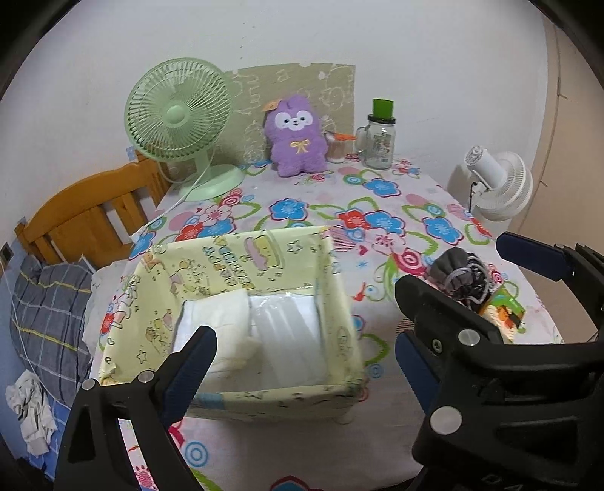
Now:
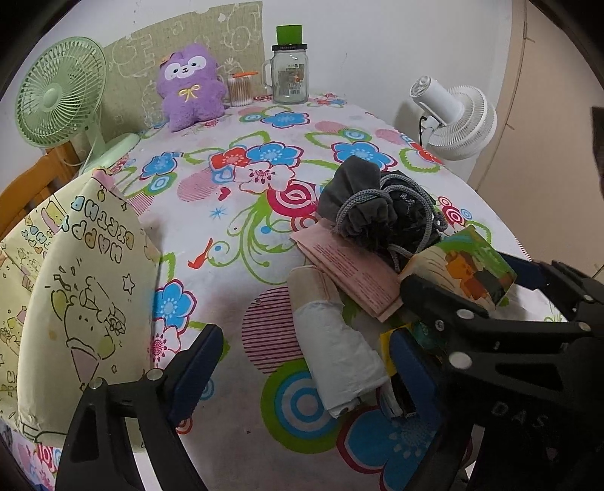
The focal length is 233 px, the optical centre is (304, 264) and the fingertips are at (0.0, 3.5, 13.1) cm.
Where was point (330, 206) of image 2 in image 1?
[439, 273]
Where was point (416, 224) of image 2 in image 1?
[480, 285]
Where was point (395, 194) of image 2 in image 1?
[472, 268]
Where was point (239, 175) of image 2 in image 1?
[368, 236]
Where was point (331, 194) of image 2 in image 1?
[441, 266]
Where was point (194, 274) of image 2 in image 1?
[359, 304]
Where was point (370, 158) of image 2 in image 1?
[447, 232]
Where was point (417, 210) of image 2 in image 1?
[481, 277]
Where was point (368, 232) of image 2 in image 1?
[460, 289]
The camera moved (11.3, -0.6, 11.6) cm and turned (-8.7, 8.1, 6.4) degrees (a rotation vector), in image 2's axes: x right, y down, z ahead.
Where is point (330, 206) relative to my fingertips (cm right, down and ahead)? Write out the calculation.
Match in image 1: (439, 273)
Lens distortion: too large to triangulate
Depth by eye ~ 16.3 cm
Right of the camera ~ 1.9 cm
Down from the camera ~ -4.2 cm
From the fingertips = (right, down, depth) - fingertips = (1.9, -4.2, 16.3) - (0.0, 3.5, 13.1) = (1.9, -7.7, 3.2) cm
Would closing now pinch that exact spot? no
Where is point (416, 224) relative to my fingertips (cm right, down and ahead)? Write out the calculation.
Match in image 1: (480, 285)
Lens distortion: too large to triangulate
Depth by eye ~ 14.7 cm
Right of the camera ~ 7.9 cm
Down from the camera ~ -2.8 cm
From the fingertips = (right, down, depth) - fingertips = (7.9, -2.8, 14.7) - (0.0, 3.5, 13.1) = (7.9, -6.3, 1.6) cm
Would closing now pinch that exact spot? no
